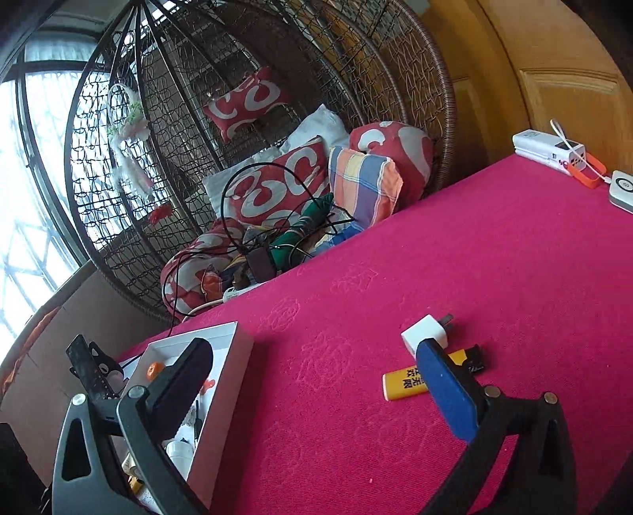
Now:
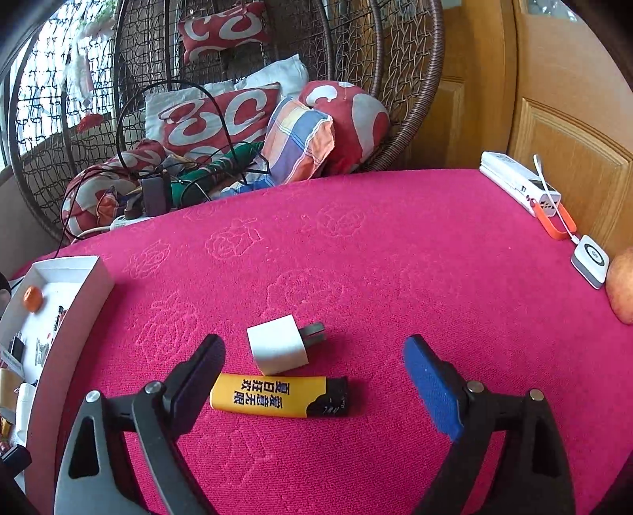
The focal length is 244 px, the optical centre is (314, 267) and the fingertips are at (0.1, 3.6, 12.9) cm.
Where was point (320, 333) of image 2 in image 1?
[451, 321]
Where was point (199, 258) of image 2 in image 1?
[330, 302]
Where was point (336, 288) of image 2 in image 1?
[449, 289]
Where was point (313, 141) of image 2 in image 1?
[384, 182]
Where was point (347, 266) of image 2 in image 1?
[450, 271]
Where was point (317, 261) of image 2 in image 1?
[428, 275]
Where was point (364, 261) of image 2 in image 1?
[461, 263]
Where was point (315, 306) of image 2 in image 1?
[439, 307]
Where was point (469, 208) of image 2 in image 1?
[519, 192]
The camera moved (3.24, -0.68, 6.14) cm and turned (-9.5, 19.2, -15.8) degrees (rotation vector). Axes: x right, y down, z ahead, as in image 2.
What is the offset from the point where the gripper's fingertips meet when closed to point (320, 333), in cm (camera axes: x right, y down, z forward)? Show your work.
Match in image 1: (451, 321)
Lens distortion: too large to triangulate
Depth by eye ≈ 13.9 cm
Right of the camera = (x - centre x) · depth / focal length = (320 - 314) · 13.9 / 244 = 0.3 cm
Down from the camera = (y - centre y) · depth / focal length = (333 - 267) · 13.9 / 244 = 3.8 cm
Offset = (right, down, depth) - fingertips = (0.3, 3.8, 13.9) - (0.1, 3.6, 12.9) = (0.2, 0.2, 1.0) cm
Would closing now pinch that exact spot? maybe
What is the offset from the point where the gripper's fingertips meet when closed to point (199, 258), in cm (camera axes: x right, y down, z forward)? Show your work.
Match in image 1: (330, 302)
Lens distortion: too large to triangulate
Depth by eye ≈ 22.3 cm
Right of the camera ≈ -11.4 cm
Down from the camera ≈ -0.9 cm
Offset = (right, down, depth) - fingertips = (-11.4, -0.9, 22.3) - (0.1, 3.6, 12.9) = (-11.5, -4.5, 9.4) cm
Would closing now pinch that exact spot? no
